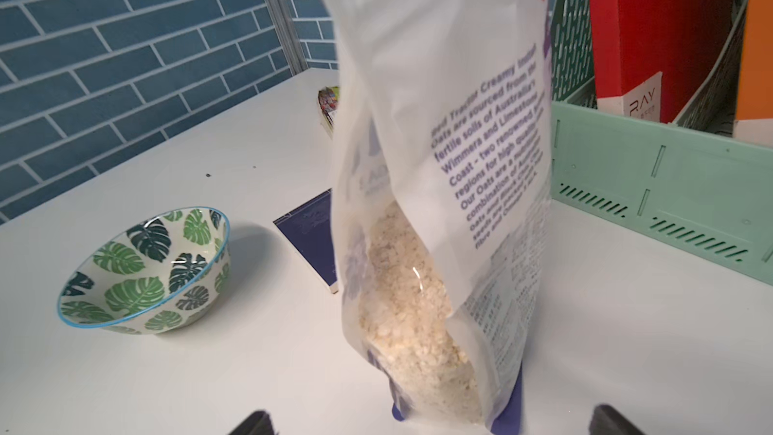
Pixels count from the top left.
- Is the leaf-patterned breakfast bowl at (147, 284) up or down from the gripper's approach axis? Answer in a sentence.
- For pointing at the leaf-patterned breakfast bowl at (147, 284), the required vertical shift in the gripper frame is down.
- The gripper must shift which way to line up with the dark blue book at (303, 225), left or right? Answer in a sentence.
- The side of the gripper that the dark blue book at (303, 225) is on is the left.
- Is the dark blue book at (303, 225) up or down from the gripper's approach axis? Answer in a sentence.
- In the gripper's frame, pointing straight at the dark blue book at (303, 225) requires the gripper to move down.
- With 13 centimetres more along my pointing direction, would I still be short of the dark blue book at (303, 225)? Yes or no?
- yes
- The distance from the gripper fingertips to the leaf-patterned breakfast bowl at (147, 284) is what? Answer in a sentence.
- From the end effector fingertips to the leaf-patterned breakfast bowl at (147, 284) it is 32.4 centimetres.
